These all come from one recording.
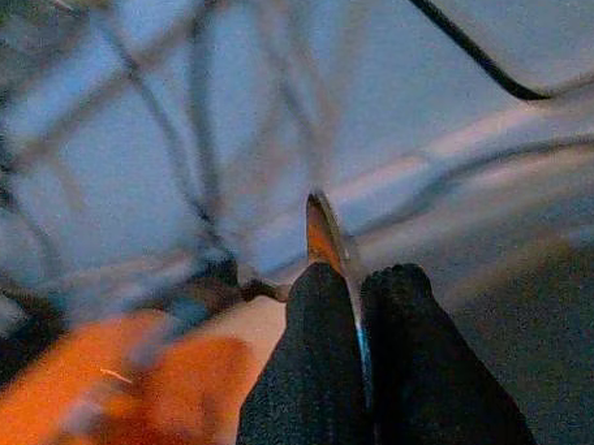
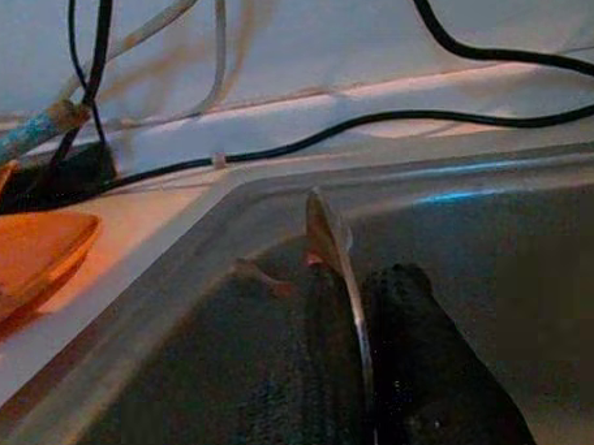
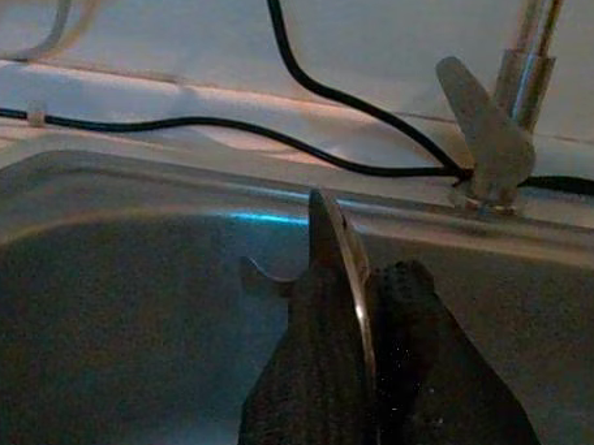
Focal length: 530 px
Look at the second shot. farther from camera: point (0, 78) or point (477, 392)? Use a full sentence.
Checking point (0, 78) against point (477, 392), the farther from the camera turns out to be point (0, 78).
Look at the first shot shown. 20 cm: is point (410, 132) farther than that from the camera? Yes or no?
yes
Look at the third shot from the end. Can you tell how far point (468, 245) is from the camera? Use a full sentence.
From the lens, point (468, 245) is about 30.7 cm away.
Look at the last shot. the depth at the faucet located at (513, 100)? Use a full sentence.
The faucet located at (513, 100) lies at roughly 28.3 cm from the camera.
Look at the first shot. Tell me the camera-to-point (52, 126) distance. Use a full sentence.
Point (52, 126) appears at a camera distance of 46.8 cm.
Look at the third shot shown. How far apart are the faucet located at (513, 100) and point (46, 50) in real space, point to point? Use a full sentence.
The direct distance between the faucet located at (513, 100) and point (46, 50) works out to 30.5 cm.
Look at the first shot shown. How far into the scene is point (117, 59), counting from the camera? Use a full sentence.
Point (117, 59) lies at roughly 40.1 cm from the camera.
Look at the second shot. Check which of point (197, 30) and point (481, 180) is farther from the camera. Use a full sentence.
In terms of distance to the camera, between point (197, 30) and point (481, 180) the larger belongs to point (197, 30).
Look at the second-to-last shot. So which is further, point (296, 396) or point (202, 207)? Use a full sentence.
Ranking point (296, 396) and point (202, 207) by depth, the farther comes out as point (202, 207).
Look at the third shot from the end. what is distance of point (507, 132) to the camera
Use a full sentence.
The distance from the camera to point (507, 132) is 32.4 cm.
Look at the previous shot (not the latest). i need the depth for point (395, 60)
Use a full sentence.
The camera is separated from point (395, 60) by 34.7 cm.
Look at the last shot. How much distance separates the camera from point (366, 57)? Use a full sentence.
Point (366, 57) lies at roughly 33.5 cm from the camera.
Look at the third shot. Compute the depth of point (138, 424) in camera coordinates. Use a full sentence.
In camera coordinates, point (138, 424) has a depth of 30.4 cm.
